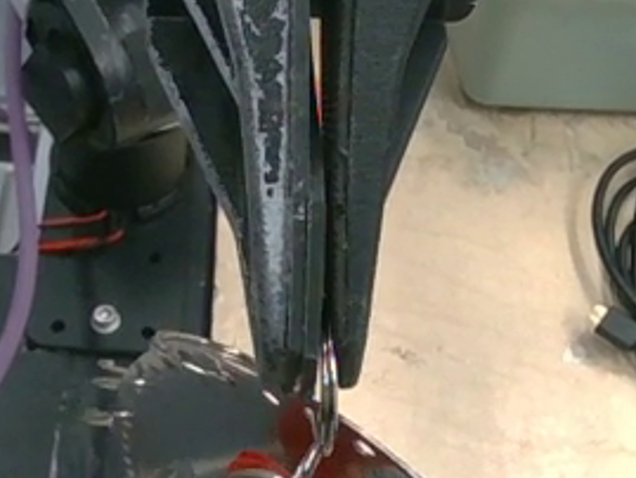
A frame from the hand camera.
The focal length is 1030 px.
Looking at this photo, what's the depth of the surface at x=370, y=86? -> The camera is separated from the surface at x=370, y=86 by 5.3 inches.
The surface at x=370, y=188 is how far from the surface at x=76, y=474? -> The Euclidean distance from the surface at x=76, y=474 to the surface at x=370, y=188 measures 13.0 inches.
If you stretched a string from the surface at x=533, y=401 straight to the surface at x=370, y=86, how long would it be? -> The distance separating the surface at x=533, y=401 and the surface at x=370, y=86 is roughly 14.8 inches.
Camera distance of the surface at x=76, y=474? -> The surface at x=76, y=474 appears at a camera distance of 16.9 inches.
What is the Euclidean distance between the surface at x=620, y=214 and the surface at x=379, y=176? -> Taking depth into account, the surface at x=620, y=214 and the surface at x=379, y=176 are 17.5 inches apart.
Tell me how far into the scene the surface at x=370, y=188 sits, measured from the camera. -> The camera sees the surface at x=370, y=188 at a depth of 5.4 inches.
